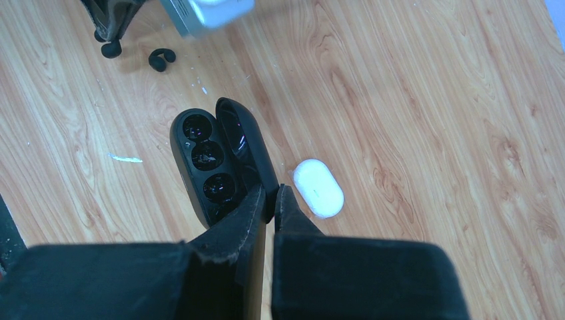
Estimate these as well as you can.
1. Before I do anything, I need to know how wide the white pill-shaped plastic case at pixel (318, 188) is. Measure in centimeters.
Around 4.0 cm.
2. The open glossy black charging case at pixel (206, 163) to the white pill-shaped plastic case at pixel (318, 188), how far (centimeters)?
Around 18.3 cm.
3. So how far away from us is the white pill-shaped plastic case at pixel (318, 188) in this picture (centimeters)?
Around 30.3 cm.
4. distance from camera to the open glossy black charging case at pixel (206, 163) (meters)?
Around 0.140 m.
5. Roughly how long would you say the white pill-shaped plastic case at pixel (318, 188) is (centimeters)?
Around 6.7 cm.
